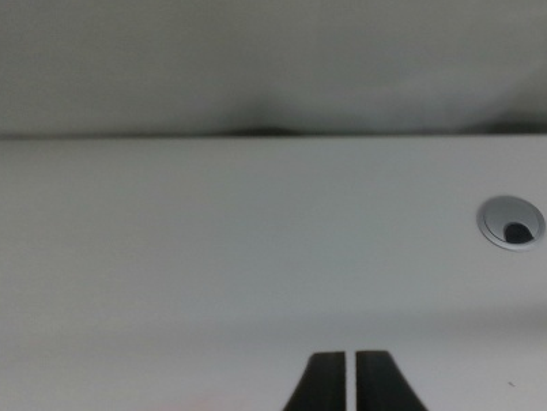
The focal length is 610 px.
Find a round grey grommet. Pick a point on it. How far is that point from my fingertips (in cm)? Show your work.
Where the fingertips would meet: at (363, 400), depth ≈ 11.9 cm
Round grey grommet: at (510, 217), depth ≈ 52.9 cm
Forward = object depth − fingertip depth = 52.9 − 11.9 = 41.0 cm
Right of the fingertips ≈ 15.2 cm
Down from the fingertips ≈ -4.7 cm
Straight-line distance = √(forward² + right² + down²) = √(41.0² + 15.2² + (-4.7)²) = 44.0 cm
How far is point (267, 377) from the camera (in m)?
0.44
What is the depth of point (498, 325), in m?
0.47
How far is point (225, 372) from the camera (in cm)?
44.0
